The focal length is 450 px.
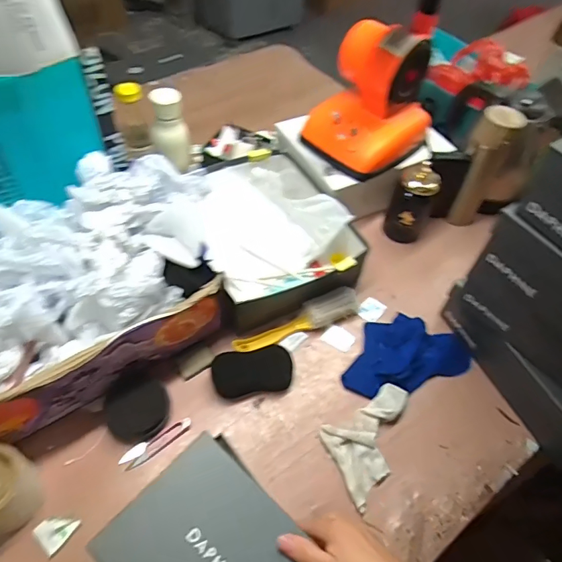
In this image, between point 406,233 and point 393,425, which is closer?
point 393,425

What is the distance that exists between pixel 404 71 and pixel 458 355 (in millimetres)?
483

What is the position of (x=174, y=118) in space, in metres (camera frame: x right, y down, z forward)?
(-0.181, -0.276, 0.769)

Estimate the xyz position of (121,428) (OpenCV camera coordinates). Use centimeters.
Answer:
(-22.8, 21.2, 65.0)

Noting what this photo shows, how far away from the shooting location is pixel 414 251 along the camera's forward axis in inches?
34.79

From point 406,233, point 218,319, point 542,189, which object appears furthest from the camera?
point 406,233

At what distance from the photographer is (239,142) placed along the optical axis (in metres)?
0.943

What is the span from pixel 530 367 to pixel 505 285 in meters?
0.132

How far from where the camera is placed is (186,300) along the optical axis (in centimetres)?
63.1

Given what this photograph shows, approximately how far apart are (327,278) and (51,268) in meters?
0.424

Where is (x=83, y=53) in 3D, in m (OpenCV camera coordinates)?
(-0.265, -0.305, 0.609)

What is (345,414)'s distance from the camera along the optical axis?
0.691 metres

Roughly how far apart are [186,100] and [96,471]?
989 mm

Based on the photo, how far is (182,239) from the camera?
2.182 feet

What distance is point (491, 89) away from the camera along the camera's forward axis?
86.9 cm

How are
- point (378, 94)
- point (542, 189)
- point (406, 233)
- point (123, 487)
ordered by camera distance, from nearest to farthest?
point (542, 189)
point (123, 487)
point (378, 94)
point (406, 233)

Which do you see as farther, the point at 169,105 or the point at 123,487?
the point at 169,105

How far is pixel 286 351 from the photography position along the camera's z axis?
0.715 metres

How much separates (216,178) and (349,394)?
0.463m

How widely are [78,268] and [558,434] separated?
2.298 feet

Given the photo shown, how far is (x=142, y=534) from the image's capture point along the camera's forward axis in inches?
18.00

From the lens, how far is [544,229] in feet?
1.717

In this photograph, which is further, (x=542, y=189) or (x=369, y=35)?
(x=369, y=35)
